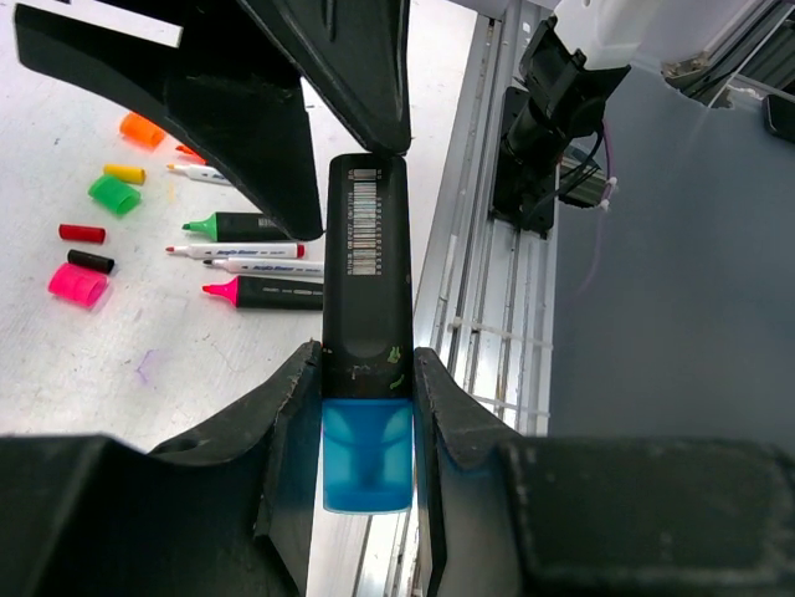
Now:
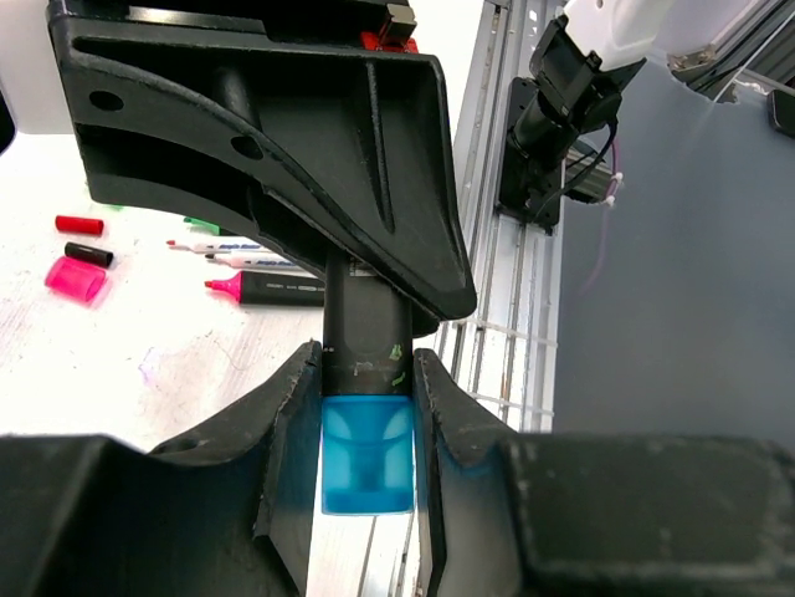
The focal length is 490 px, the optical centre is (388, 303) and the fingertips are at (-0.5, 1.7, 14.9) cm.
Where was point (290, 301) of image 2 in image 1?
[285, 305]
